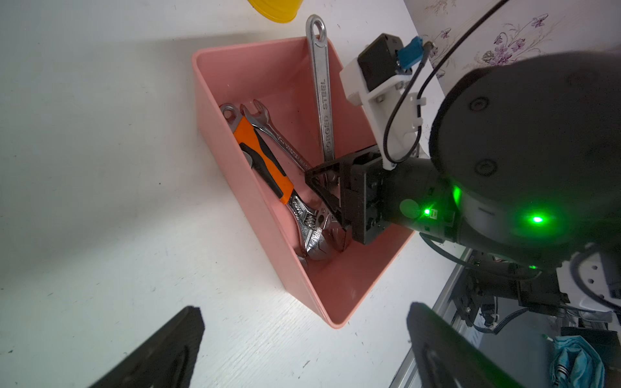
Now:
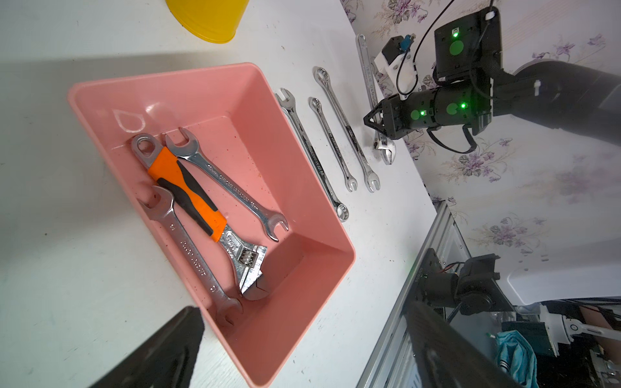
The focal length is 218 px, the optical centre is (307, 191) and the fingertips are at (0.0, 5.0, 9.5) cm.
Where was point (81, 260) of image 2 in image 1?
[184, 208]
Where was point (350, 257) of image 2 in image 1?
[405, 235]
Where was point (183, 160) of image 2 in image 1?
[258, 129]
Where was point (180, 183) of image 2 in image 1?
[257, 149]
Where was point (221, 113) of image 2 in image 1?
[287, 88]
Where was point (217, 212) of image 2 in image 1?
[286, 177]
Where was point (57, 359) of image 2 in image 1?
[170, 283]
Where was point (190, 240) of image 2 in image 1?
[265, 199]
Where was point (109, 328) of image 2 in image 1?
[204, 266]
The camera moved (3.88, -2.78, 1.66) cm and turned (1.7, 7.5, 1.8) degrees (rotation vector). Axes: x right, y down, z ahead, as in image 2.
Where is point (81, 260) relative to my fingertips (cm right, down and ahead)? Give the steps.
In image 1: (184, 208)
Lens distortion: small
Without the rotation = (184, 208) rotated by (-1.7, -7.5, -1.8) degrees = (143, 221)
Disparity in x = 143 - 81 = 62 px
Pixels from centre = 143 - 307 = -164 px
Depth = (focal length · move right - pixels from centre · move ahead) / disparity = (218 · 3.88 - (-164) · 1.66) / 62 = (845.84 - (-272.24)) / 62 = 1118.08 / 62 = 18.0 cm
Right of the camera ≈ -18.8 cm
Down from the camera ≈ 5.4 cm
Offset = (right, down, depth) - fingertips = (-18.8, 5.4, 18.0) - (0.0, 5.0, 9.5) = (-18.8, 0.4, 8.5) cm
Is that point where the fingertips would close? no
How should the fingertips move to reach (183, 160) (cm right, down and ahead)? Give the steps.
In image 1: (258, 129)
Lens distortion: small
Without the rotation = (258, 129) rotated by (-1.7, -7.5, -1.8) degrees = (226, 136)
Disparity in x = 226 - 183 = 43 px
Pixels from centre = 226 - 307 = -81 px
Depth = (focal length · move right - pixels from centre · move ahead) / disparity = (218 · 3.88 - (-81) · 1.66) / 43 = (845.84 - (-134.46)) / 43 = 980.3 / 43 = 22.8 cm
Right of the camera ≈ -13.0 cm
Down from the camera ≈ -3.0 cm
Offset = (right, down, depth) - fingertips = (-13.0, -3.0, 22.8) - (0.0, 5.0, 9.5) = (-13.0, -8.0, 13.3) cm
Is that point where the fingertips would close? no
